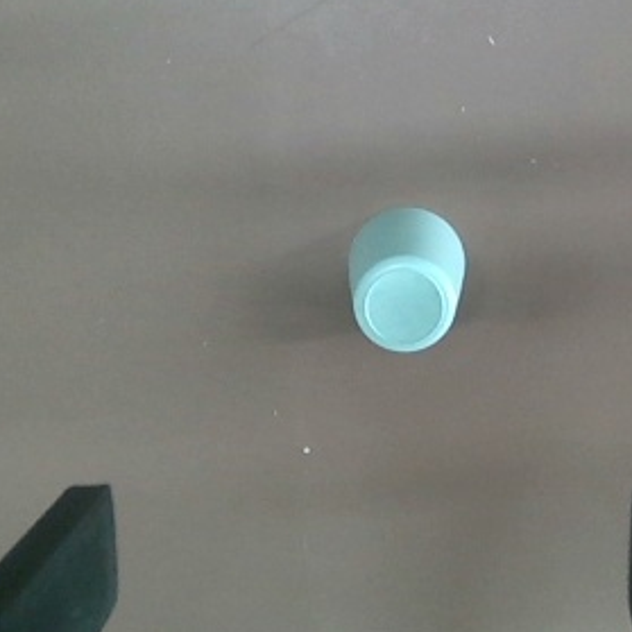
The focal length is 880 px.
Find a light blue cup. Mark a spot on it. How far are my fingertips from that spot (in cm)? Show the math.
Where the fingertips would meet: pixel (382, 512), depth ≈ 16.4 cm
Light blue cup: pixel (406, 257), depth ≈ 48.8 cm
Ahead = object depth - fingertip depth = 48.8 - 16.4 = 32.4 cm
Right of the fingertips ≈ -0.8 cm
Down from the fingertips ≈ -2.5 cm
Distance = √(ahead² + right² + down²) = √(32.4² + (-0.8)² + (-2.5)²) = 32.5 cm
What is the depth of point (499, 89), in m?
0.544
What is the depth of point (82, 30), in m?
0.531
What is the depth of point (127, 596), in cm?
60.9
